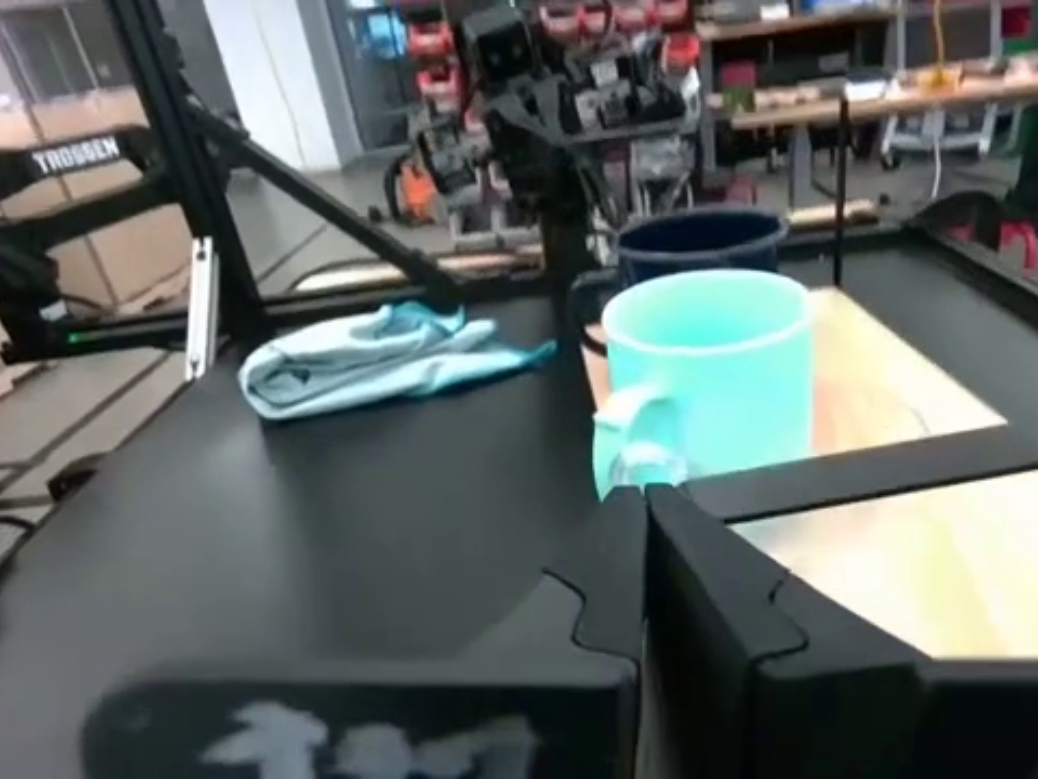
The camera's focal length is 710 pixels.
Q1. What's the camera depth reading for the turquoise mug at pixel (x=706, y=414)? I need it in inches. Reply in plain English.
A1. The depth is 10.5 inches.

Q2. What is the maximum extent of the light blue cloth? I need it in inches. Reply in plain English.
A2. About 8.3 inches.

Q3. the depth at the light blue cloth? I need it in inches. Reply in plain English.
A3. That's 22.7 inches.

